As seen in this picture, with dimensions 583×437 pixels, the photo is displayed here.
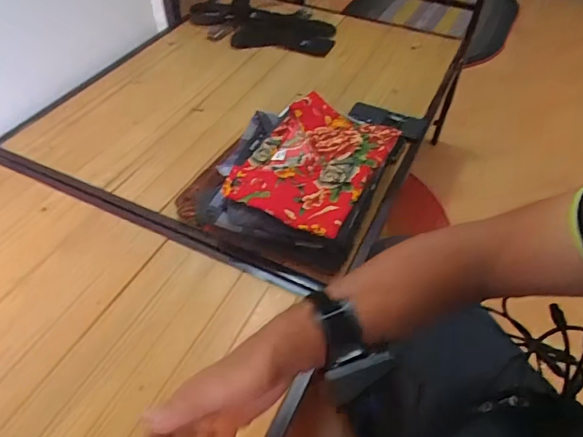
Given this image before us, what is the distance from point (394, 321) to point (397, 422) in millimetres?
194

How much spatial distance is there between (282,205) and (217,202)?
0.387 feet

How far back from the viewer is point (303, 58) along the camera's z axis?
3.723 ft

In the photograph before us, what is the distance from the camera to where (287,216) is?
66.7 cm

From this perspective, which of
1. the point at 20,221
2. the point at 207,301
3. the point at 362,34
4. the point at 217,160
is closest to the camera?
the point at 207,301

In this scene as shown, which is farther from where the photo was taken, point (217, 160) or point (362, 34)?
point (362, 34)

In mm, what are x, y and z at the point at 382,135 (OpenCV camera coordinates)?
(167, -153, 795)

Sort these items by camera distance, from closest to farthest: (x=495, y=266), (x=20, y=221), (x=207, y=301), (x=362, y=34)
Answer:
(x=495, y=266)
(x=207, y=301)
(x=20, y=221)
(x=362, y=34)

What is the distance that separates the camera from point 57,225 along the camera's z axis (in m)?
0.757

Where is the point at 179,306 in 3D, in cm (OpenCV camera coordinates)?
(-16.6, 13.1, 64.1)

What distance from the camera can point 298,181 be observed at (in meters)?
0.725

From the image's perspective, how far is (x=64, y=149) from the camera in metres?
0.858

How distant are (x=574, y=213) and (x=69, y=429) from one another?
0.589 m

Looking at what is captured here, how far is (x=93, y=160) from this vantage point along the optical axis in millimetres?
884

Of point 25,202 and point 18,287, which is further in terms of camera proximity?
point 25,202

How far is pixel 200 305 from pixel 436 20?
6.566 feet

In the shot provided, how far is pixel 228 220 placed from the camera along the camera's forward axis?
68.5 cm

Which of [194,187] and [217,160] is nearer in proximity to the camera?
[194,187]

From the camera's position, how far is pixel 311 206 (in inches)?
27.18

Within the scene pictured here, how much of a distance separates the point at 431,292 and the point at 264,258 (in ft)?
1.141

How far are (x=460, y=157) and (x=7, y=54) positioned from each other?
58.77 inches

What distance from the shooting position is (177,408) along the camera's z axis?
0.320 metres

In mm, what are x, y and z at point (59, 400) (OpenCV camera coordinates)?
(-303, 237, 564)
